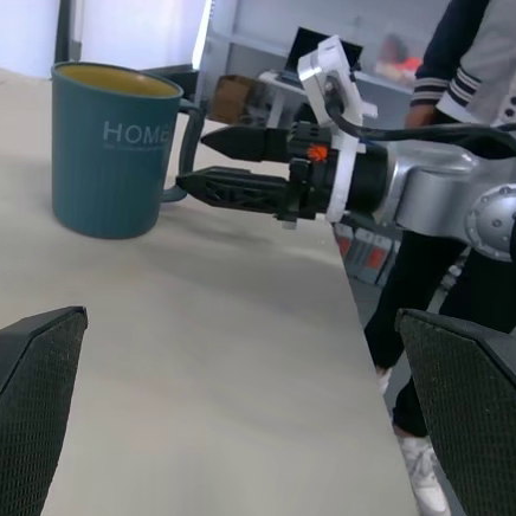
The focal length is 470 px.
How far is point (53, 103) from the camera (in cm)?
27.8
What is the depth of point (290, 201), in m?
0.308
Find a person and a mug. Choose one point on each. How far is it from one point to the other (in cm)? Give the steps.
Person: pixel (501, 58), depth: about 76.4 cm
Mug: pixel (109, 148), depth: about 27.0 cm
Gap in the image plane: about 62.0 cm
Depth gap = 76.4 - 27.0 = 49.4 cm
Straight-line distance = sqrt(gap in the image plane^2 + depth gap^2) = sqrt(62.0^2 + 49.4^2) = 79.3 cm
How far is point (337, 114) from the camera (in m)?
0.295
